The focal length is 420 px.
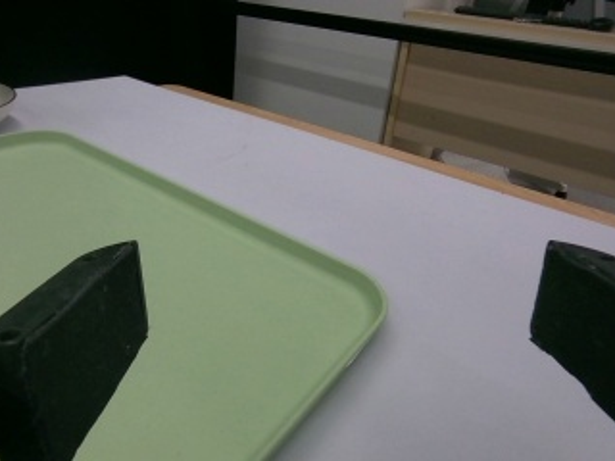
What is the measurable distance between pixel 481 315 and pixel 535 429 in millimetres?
71

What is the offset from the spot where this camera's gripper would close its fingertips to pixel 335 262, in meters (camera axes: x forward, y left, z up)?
(0.138, -0.009, -0.012)

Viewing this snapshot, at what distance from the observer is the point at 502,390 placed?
0.192 m

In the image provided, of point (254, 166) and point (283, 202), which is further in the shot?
point (254, 166)

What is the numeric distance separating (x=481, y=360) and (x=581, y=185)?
1.242 metres

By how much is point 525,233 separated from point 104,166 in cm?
35.3

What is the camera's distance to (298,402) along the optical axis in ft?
0.567

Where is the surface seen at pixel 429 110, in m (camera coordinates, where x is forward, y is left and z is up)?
(1.373, -0.400, 0.394)

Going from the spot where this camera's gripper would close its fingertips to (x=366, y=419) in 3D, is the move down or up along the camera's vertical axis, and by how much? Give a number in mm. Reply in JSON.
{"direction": "down", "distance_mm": 71}

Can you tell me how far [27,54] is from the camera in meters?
1.021

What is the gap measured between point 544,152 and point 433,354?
124.0cm

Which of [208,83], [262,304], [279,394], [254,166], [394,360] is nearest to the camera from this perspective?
[279,394]

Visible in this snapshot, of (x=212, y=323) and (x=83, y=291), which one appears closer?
(x=83, y=291)

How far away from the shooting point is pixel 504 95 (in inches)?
48.53

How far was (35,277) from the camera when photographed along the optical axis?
0.226 metres

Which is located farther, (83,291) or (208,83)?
(208,83)

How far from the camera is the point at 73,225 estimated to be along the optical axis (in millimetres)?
273

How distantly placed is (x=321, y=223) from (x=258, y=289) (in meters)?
0.095

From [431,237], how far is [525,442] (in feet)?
0.538

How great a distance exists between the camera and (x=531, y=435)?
173mm

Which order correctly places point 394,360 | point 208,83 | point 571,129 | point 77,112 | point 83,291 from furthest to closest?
1. point 208,83
2. point 571,129
3. point 77,112
4. point 394,360
5. point 83,291

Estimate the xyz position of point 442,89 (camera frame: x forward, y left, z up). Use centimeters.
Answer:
(132.5, -42.8, 44.7)

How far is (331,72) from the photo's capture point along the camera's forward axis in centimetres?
153.6

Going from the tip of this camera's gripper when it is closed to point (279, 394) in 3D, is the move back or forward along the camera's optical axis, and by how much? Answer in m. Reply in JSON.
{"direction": "forward", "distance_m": 0.065}

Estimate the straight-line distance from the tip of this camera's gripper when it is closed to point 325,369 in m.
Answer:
0.097

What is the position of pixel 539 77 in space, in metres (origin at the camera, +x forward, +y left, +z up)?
(1.167, -0.645, 0.426)

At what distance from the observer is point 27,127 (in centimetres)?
42.9
